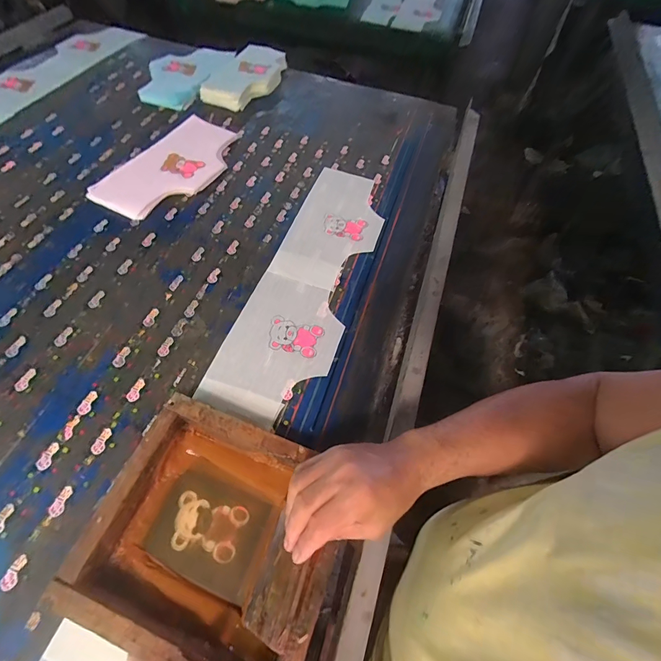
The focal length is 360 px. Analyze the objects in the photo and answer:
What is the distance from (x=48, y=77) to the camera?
38.87 inches

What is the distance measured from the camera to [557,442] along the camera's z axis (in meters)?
0.360

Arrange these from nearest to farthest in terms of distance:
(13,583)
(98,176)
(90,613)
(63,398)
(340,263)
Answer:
(90,613) → (13,583) → (63,398) → (340,263) → (98,176)

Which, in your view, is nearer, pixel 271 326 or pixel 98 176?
pixel 271 326

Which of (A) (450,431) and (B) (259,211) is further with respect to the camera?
(B) (259,211)

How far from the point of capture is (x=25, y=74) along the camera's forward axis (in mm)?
989

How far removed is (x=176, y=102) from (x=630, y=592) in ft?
4.053

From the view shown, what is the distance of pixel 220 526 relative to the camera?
17.22 inches

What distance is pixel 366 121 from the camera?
980 mm

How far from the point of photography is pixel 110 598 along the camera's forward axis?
38.0 centimetres

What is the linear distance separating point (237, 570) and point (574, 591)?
1.109 feet

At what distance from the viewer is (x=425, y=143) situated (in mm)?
878

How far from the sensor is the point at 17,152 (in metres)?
0.801

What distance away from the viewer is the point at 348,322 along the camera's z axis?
60.2 cm

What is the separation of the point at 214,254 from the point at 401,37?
5.428ft

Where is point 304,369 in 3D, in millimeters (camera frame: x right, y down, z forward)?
(-40, 61, 555)

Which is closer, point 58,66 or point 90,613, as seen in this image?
point 90,613

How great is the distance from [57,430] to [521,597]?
556 millimetres

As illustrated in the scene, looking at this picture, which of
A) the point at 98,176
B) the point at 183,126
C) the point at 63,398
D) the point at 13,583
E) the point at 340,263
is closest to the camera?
the point at 13,583

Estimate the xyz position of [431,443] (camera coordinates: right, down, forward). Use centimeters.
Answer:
(10.8, 12.1, 38.6)

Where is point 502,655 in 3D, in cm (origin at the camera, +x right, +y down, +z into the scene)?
(12.2, 23.0, 25.4)

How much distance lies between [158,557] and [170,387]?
0.211 metres

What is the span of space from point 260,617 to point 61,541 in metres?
0.254
